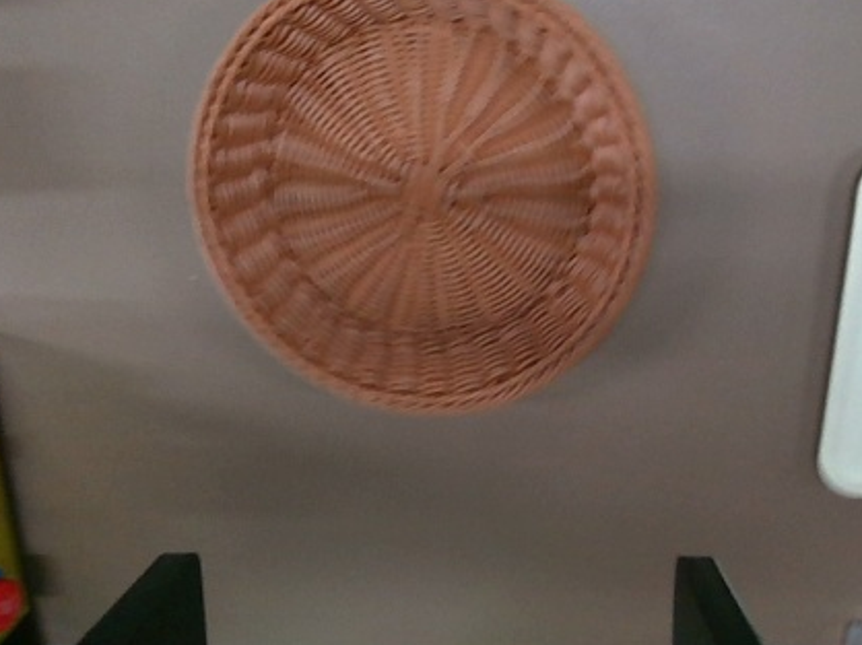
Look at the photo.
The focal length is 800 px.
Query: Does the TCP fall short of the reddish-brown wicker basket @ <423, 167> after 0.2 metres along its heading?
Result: Yes.
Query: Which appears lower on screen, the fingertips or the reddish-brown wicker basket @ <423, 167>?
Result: The fingertips.
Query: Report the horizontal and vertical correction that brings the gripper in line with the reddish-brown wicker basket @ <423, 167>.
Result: 0.040 metres to the left, 0.085 metres up.
